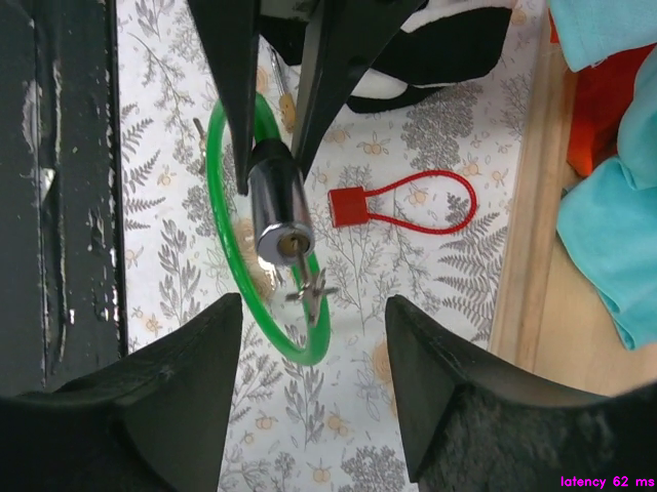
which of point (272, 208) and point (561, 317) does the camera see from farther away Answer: point (561, 317)
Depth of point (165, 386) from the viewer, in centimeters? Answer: 7.5
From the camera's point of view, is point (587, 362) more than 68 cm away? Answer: No.
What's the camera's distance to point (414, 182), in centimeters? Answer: 42.0
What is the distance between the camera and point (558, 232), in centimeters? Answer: 40.3
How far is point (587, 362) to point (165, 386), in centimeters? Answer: 45.1
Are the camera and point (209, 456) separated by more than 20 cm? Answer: No.
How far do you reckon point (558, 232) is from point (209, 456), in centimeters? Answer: 38.6
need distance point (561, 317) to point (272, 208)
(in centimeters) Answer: 36.9
